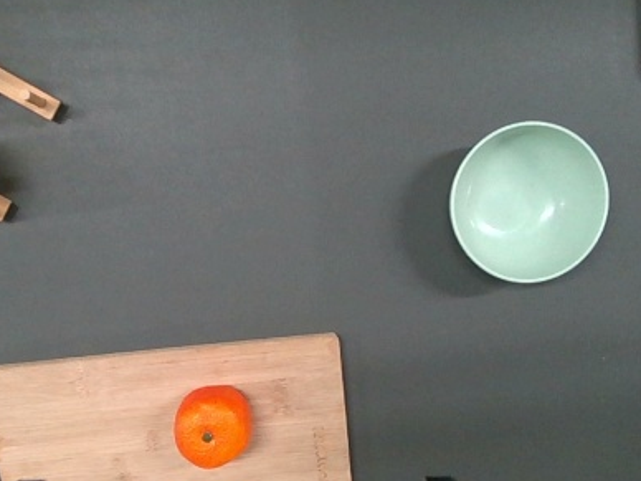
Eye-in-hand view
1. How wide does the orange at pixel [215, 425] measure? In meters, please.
Approximately 0.066 meters.
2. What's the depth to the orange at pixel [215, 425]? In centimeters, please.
Looks like 53.7 centimeters.
